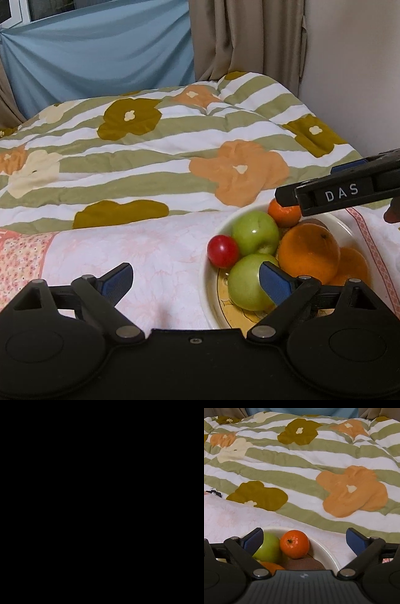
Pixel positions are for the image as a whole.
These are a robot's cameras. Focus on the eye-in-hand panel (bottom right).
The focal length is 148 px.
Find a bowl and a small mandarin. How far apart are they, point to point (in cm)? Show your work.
Bowl: at (329, 556), depth ≈ 18.0 cm
Small mandarin: at (294, 544), depth ≈ 17.6 cm
Gap in the image plane ≈ 4.9 cm
Depth gap = 18.0 − 17.6 = 0.4 cm
Total distance = √(gap in the image plane² + depth gap²) = √(4.9² + 0.4²) = 4.9 cm
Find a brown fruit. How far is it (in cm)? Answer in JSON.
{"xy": [304, 564], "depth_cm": 17.1}
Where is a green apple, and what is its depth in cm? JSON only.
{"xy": [267, 549], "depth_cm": 18.0}
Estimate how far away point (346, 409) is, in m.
1.10
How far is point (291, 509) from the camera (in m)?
0.49
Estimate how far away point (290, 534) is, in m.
0.18
